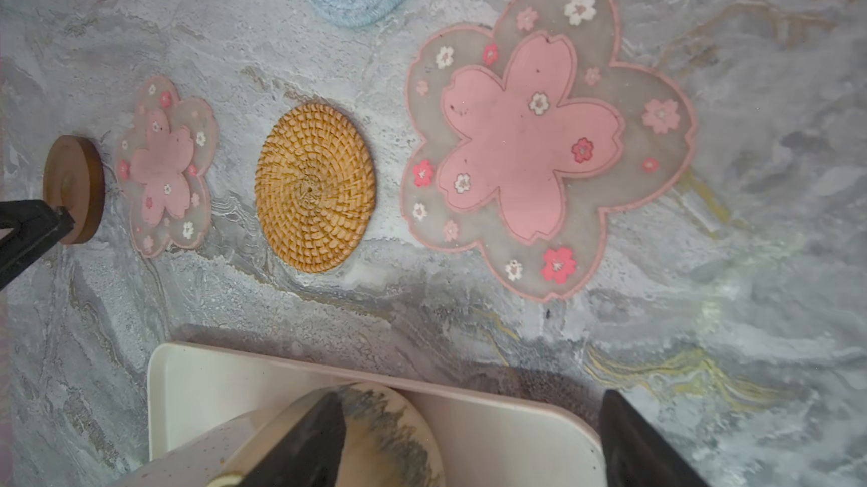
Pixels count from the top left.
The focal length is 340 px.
- What is the remaining forward travel for the fingers to reach the cream rectangular tray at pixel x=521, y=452? [metres] Return JSON.
- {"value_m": 0.045}
- Gripper needs to go left or right to reach the pink flower coaster at pixel x=557, y=131? Return JSON.
- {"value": "right"}
- If I'm the end effector, what's the offset to the rattan coaster at pixel x=316, y=175 from my fingertips? [metres] Return JSON. Use signs: + is right and down and forward.
- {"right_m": -0.101, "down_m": -0.007, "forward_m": 0.158}
- What's the sideways correction so the jaws line up with the cream rectangular tray? [metres] Return JSON. Positive means right.
- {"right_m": 0.029}
